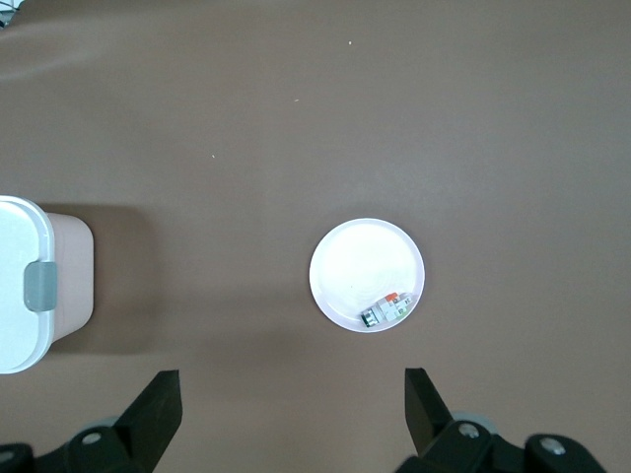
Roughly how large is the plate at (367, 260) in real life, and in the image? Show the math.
Real size ~ 18.5 cm
Opposite edges: (310, 275), (424, 275)
Size in the image = 424 - 310 = 114 px
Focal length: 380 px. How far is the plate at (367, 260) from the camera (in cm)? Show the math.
Distance = focal length * real size / size in the image = 380 * 18.5 / 114 = 61.7 cm
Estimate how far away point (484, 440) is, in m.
0.100
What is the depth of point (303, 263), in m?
0.636
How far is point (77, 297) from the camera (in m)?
0.590
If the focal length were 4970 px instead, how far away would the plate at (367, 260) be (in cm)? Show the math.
Distance = focal length * real size / size in the image = 4970 * 18.5 / 114 = 806.5 cm
